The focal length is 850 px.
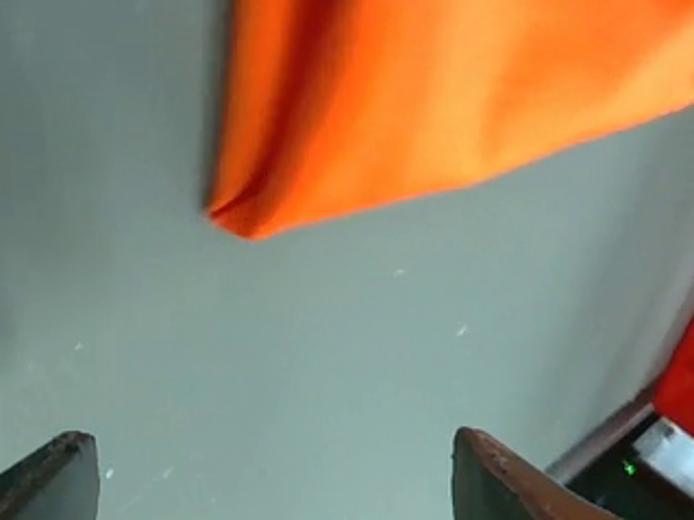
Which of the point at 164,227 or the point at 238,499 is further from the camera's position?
the point at 238,499

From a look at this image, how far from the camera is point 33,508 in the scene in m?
0.10

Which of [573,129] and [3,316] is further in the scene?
[573,129]

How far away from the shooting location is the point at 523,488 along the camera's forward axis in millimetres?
113

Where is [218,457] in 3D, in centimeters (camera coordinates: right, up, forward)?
(-3.6, -5.5, 23.1)

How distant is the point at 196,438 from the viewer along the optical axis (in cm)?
21.8

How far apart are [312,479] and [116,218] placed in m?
0.15

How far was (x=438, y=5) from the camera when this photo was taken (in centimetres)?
16.2

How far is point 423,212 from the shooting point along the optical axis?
242 millimetres

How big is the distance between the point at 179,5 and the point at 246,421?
0.12m

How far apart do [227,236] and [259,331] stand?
0.04m

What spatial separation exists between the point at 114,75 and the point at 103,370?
6.6 centimetres

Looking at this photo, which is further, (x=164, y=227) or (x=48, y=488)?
(x=164, y=227)

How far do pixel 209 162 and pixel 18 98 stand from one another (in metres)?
0.05

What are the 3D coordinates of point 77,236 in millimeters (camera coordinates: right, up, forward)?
(-49, 4, 153)

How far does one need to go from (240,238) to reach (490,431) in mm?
257

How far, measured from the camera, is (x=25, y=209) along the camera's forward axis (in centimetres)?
14.1

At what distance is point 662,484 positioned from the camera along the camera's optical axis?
1.961 ft

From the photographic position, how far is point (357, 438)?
294 mm

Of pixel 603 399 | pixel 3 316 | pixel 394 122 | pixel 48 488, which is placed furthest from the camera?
pixel 603 399

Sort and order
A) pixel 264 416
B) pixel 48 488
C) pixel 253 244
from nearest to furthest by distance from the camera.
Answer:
pixel 48 488, pixel 253 244, pixel 264 416

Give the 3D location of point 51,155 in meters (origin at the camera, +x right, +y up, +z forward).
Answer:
(-0.049, 0.017, 0.140)

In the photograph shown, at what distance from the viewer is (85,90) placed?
5.45 inches
